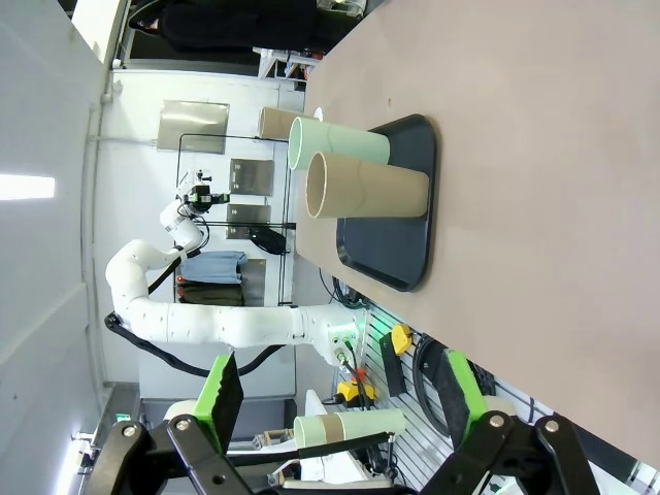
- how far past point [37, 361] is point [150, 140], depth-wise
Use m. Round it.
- 1.5 m
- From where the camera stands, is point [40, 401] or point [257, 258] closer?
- point [40, 401]
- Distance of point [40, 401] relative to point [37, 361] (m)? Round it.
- 0.4 m
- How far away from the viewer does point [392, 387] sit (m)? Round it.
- 0.8 m
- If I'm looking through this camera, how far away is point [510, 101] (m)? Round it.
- 0.3 m
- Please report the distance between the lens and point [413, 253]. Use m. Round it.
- 0.5 m
